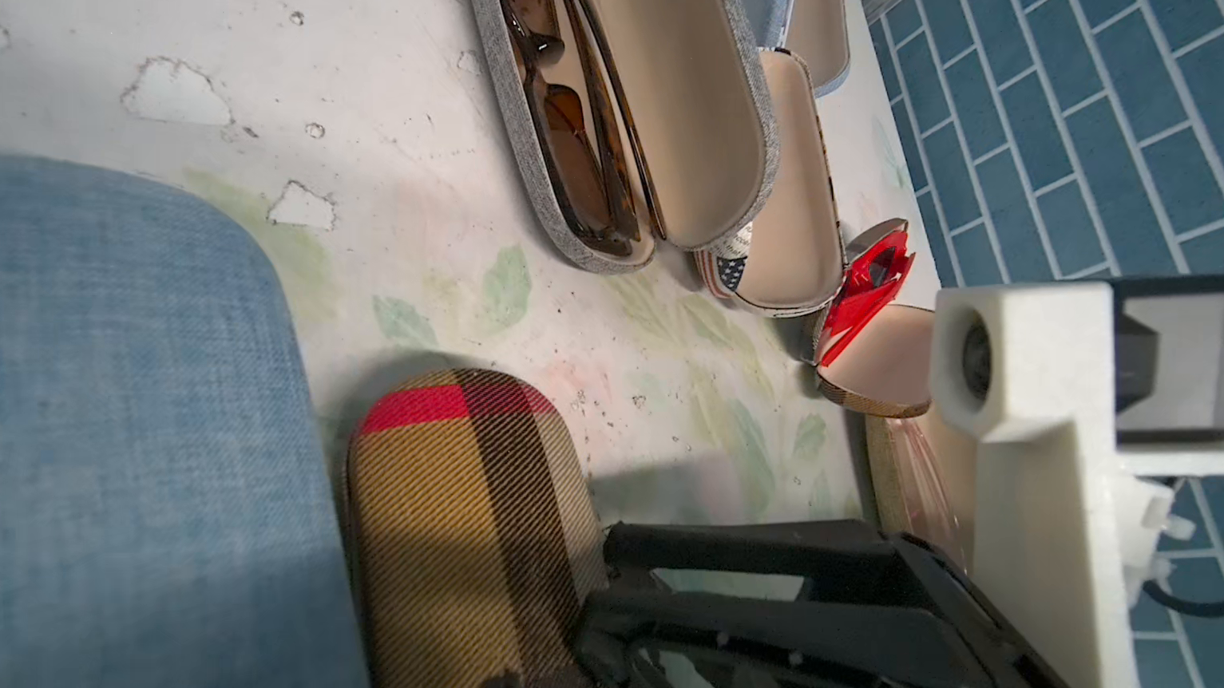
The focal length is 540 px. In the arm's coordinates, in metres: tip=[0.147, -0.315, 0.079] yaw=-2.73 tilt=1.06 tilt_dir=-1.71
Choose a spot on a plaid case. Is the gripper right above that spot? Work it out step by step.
Plaid case: at (478, 559)
Going straight down, the gripper lands at: (517, 659)
Error right in the picture ≈ -0.011 m
Error up in the picture ≈ 0.019 m
Picture right, in the arm's axes = (cos(yaw), sin(yaw)) = (cos(-2.73), sin(-2.73)) = (-0.916, -0.400)
Picture up, in the arm's axes = (-sin(yaw), cos(yaw)) = (0.400, -0.916)
Move = error right × picture right + error up × picture up = -0.011 × (-0.916, -0.400) + 0.019 × (0.400, -0.916) = (0.018, -0.013) m
Goal = tip + move = (0.147, -0.315) + (0.018, -0.013) = (0.165, -0.328) m
Distance to move = √(0.018² + (-0.013)²) = 0.022 m
Lined up (within 0.02 m)? 0.022 ≥ 0.02, so no
